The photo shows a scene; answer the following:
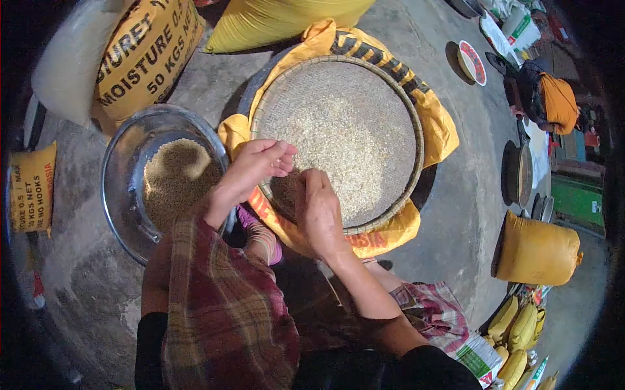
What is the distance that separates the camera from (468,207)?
2.331 feet

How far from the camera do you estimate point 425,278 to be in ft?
2.31

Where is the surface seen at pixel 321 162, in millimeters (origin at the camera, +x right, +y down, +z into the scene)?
(14, -69, 367)

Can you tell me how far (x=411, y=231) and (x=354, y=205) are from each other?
14.9 cm

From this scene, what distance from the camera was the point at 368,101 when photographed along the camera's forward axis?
0.41 m

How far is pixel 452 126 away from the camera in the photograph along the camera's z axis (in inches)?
15.69

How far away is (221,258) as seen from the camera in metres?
0.22

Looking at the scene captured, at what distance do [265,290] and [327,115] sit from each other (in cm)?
35.4

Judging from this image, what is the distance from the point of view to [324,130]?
39.4cm

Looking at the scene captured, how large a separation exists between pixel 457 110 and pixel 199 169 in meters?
0.94

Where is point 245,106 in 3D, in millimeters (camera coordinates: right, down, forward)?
(-121, -166, 313)

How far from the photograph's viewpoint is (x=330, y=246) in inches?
10.82

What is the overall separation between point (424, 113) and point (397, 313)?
0.46 metres

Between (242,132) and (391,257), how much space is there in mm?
597

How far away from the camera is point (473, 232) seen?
74.8cm

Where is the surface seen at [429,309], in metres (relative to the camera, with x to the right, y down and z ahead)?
(0.252, 0.238, 0.331)

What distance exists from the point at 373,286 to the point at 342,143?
11.06 inches

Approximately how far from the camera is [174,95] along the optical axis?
0.42 m
